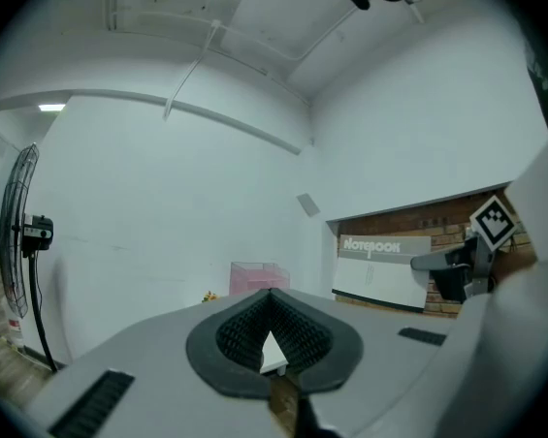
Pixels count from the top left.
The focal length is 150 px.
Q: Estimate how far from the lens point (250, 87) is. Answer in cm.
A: 115.5 centimetres
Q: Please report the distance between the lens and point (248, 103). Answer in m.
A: 1.109 metres
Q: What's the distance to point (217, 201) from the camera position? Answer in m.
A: 0.919 metres
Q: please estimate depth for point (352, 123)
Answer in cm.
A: 109.3 centimetres
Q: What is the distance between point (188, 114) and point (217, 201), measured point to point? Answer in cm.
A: 72.4 centimetres
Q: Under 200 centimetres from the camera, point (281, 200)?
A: yes
